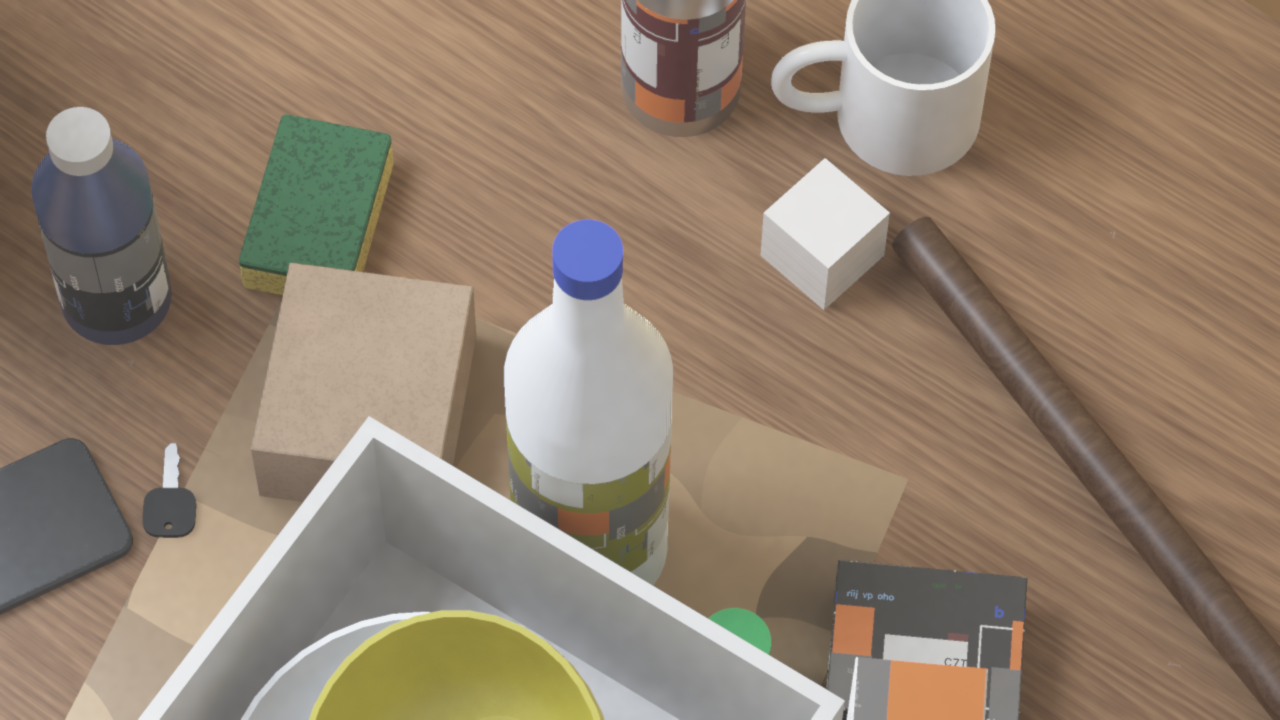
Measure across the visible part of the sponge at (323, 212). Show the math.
True span ≈ 6.2 cm
Edges: (258, 194), (375, 227)
Apparent span = √((375 - 258)² + (227 - 194)²) = 122 px
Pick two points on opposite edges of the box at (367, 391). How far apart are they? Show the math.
True span ≈ 9.6 cm
Edges: (266, 378), (463, 404)
Apparent span = √((463 - 266)² + (404 - 378)²) = 199 px
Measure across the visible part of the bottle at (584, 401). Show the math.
True span ≈ 7.4 cm
Edges: (505, 399), (671, 404)
Apparent span = √((671 - 505)² + (404 - 399)²) = 166 px
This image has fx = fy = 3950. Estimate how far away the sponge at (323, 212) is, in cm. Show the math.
Depth = focal length × true span / apparent span = 3950 × 6.2 / 122 = 200.7 cm
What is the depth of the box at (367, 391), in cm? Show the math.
Depth = focal length × true span / apparent span = 3950 × 9.6 / 199 = 190.6 cm
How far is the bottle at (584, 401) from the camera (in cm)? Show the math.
Depth = focal length × true span / apparent span = 3950 × 7.4 / 166 = 176.1 cm
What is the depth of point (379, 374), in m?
1.92
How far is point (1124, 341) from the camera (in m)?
2.00
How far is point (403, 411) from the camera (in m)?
1.91
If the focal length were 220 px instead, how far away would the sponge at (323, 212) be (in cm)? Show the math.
Depth = focal length × true span / apparent span = 220 × 6.2 / 122 = 11.2 cm
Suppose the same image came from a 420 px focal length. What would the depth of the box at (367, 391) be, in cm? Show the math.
Depth = focal length × true span / apparent span = 420 × 9.6 / 199 = 20.3 cm
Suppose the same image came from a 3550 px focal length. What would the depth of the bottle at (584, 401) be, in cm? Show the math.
Depth = focal length × true span / apparent span = 3550 × 7.4 / 166 = 158.3 cm
